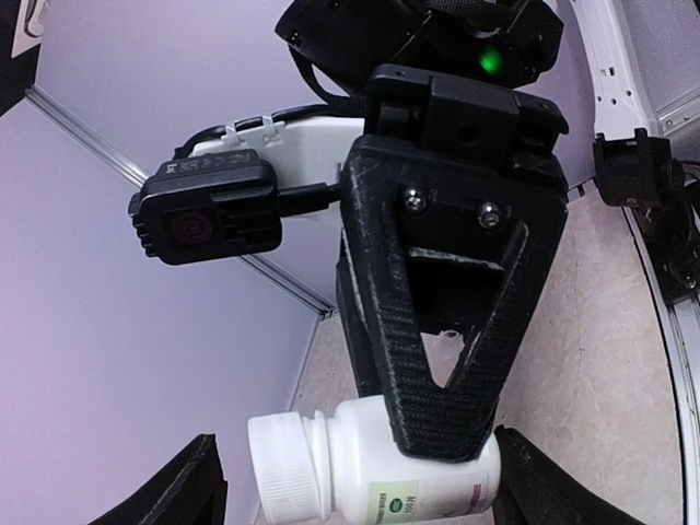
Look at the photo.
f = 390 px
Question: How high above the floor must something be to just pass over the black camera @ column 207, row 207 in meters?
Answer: Roughly 0.408 metres.

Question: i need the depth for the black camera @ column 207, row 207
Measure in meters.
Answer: Roughly 0.124 metres.

